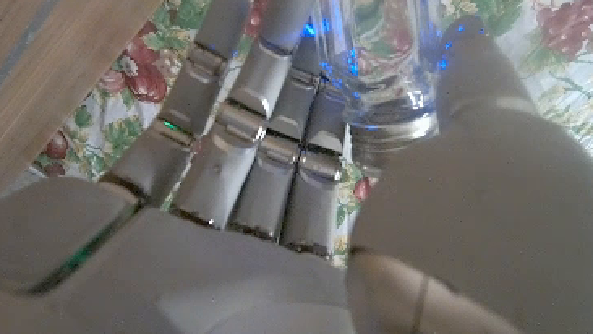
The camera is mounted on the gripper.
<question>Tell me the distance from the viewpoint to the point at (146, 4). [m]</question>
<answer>0.460 m</answer>
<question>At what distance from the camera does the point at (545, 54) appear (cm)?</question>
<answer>49.9 cm</answer>
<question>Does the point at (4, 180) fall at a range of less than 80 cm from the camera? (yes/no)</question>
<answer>yes</answer>
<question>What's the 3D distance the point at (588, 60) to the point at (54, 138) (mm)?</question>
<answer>847 mm</answer>
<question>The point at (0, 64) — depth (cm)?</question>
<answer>29.2 cm</answer>
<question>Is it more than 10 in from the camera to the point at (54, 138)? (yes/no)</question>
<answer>yes</answer>
